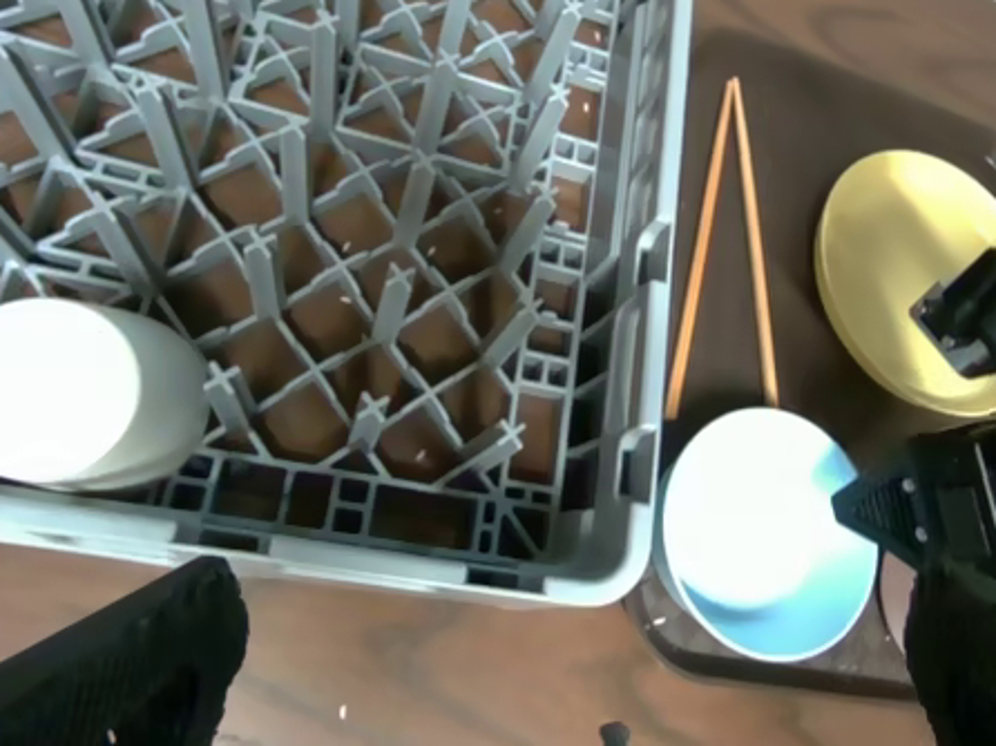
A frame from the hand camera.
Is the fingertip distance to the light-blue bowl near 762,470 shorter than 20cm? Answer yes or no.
No
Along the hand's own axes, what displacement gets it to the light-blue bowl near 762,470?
10.7cm right, then 16.2cm down, then 25.3cm forward
